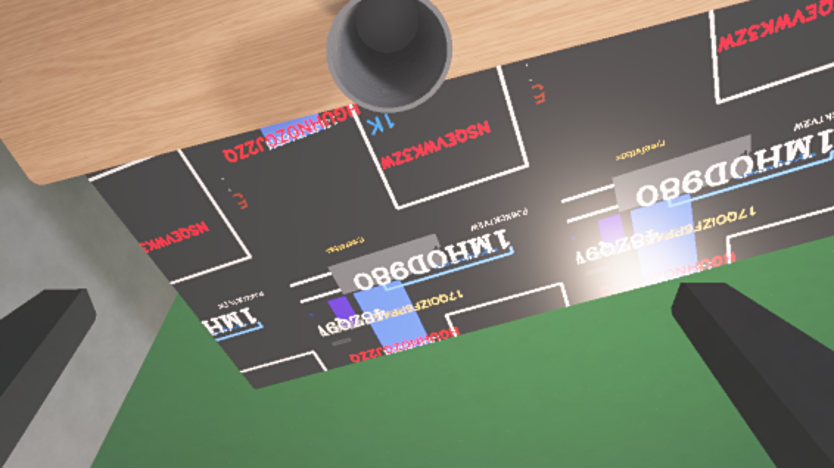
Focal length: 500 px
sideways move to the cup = right by 0.011 m
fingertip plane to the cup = 0.300 m
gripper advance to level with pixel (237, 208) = 0.306 m
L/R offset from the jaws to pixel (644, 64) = right by 0.202 m
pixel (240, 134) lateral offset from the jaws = left by 0.110 m
